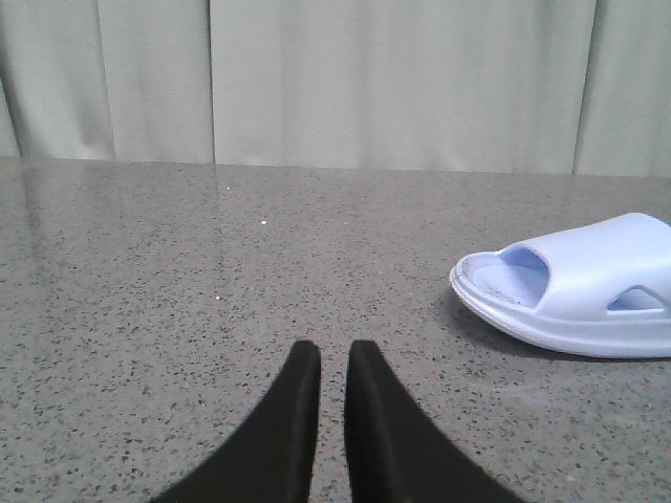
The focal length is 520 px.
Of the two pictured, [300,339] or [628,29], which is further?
[628,29]

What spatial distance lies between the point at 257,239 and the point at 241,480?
365 mm

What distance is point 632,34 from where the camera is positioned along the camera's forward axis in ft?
1.90

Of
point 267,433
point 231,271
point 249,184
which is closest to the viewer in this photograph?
point 267,433

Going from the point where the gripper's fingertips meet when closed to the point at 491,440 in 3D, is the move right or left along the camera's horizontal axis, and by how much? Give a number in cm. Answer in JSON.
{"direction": "right", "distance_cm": 6.7}

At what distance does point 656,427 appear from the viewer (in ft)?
0.77

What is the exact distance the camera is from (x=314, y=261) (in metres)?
0.39

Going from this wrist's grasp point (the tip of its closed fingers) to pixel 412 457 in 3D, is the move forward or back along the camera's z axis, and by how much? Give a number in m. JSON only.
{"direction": "back", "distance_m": 0.045}

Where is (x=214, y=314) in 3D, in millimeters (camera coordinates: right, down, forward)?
(-74, 51, 313)

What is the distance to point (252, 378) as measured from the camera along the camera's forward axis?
25.8 centimetres

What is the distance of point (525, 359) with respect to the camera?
0.915 feet

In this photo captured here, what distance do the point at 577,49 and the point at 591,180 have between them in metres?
0.15

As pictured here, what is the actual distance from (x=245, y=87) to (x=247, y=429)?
55.9 cm

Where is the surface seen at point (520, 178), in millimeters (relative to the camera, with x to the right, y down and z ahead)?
(217, -62, 612)

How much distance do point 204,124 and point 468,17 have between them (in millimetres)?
321

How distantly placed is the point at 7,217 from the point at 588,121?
615 millimetres

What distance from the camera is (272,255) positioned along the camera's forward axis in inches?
15.62

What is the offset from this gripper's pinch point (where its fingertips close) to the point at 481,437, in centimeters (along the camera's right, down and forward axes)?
(6.4, 5.7, 11.0)

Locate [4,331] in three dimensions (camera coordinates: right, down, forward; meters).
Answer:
(-0.185, 0.056, 0.291)

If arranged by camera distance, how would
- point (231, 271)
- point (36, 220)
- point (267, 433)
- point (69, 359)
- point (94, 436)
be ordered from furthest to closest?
point (36, 220) → point (231, 271) → point (69, 359) → point (94, 436) → point (267, 433)

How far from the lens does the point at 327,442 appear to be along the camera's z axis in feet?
0.72

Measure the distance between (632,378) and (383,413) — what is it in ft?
0.78

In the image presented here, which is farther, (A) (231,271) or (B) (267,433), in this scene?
(A) (231,271)

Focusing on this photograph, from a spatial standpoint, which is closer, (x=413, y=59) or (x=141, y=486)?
(x=141, y=486)

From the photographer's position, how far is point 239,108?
1.978ft

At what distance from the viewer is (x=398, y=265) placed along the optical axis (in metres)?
0.39

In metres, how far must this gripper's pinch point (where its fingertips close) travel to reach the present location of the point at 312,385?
0.03
